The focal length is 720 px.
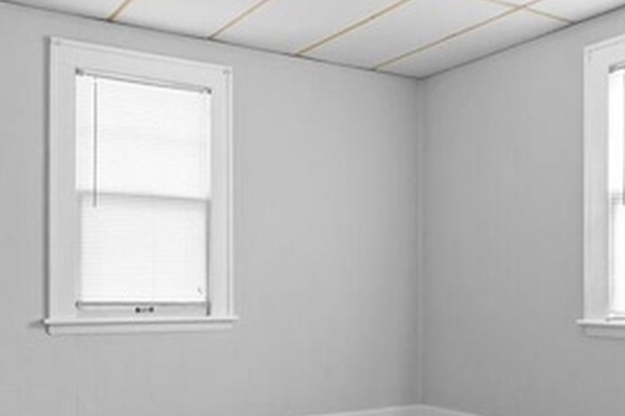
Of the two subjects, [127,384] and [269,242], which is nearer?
[127,384]

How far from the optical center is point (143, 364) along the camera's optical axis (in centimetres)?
428

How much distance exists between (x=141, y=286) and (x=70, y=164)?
84 centimetres

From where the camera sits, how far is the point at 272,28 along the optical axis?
4.67 meters

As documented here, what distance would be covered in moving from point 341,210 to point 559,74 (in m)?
1.65

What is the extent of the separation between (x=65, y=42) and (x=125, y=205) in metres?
0.99

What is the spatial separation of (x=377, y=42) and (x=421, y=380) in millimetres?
2507

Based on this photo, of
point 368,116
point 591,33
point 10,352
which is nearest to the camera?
point 10,352

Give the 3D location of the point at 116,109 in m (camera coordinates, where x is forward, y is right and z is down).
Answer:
(4.42, -1.21, -0.59)

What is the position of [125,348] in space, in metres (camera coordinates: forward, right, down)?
(4.23, -1.14, 0.85)

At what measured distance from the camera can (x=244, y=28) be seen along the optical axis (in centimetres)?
464

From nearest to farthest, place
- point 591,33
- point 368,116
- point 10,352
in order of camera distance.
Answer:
point 10,352 < point 591,33 < point 368,116

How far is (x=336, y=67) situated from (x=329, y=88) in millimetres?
169

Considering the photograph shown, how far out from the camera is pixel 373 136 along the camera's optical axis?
5.57 metres

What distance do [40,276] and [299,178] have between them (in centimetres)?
196

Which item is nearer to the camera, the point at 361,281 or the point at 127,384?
the point at 127,384

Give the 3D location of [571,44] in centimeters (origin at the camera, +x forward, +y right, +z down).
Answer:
(473, 156, -96)

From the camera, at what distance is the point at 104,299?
165 inches

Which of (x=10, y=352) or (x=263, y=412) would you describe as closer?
(x=10, y=352)

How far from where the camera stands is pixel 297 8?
4.35 meters

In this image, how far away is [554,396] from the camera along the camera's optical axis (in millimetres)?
4542

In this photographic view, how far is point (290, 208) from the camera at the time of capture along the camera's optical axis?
5.09 m

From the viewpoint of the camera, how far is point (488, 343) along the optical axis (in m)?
5.04
